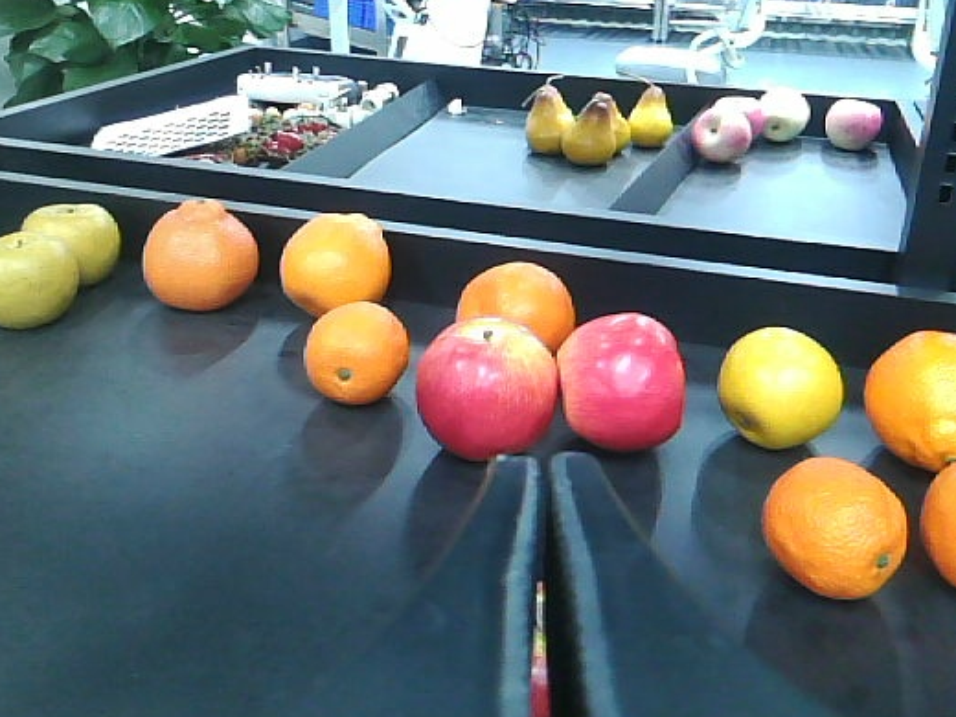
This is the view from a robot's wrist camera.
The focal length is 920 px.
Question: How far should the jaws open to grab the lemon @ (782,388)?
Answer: 8.1 cm

